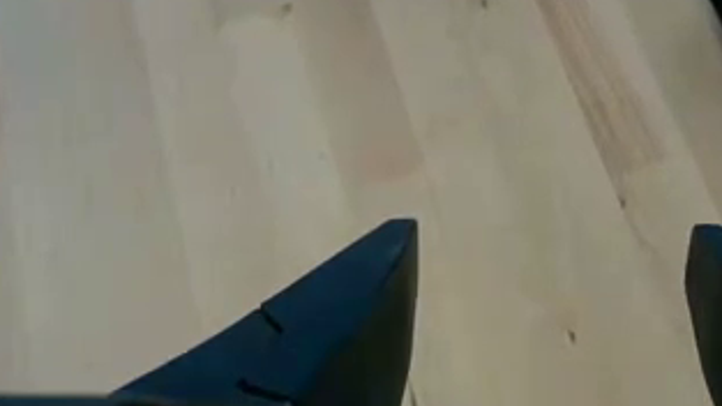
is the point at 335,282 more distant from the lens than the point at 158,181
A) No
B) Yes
A) No
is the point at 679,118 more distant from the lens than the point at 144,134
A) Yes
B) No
B) No
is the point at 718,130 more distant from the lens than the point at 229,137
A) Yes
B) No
B) No
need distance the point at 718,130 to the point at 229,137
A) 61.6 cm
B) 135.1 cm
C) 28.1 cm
C) 28.1 cm
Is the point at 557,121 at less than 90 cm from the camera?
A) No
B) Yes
B) Yes
